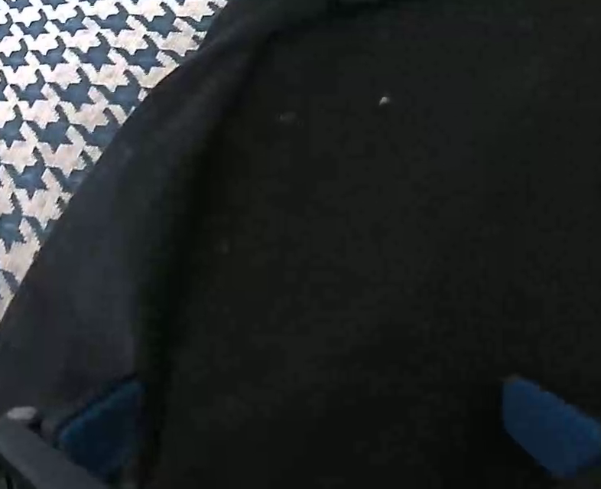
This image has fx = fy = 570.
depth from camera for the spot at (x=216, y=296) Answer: Approximately 16.3 centimeters.
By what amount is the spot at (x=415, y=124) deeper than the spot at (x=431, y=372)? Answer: Approximately 3.9 centimeters.
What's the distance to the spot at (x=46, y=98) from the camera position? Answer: Approximately 22.2 centimeters.
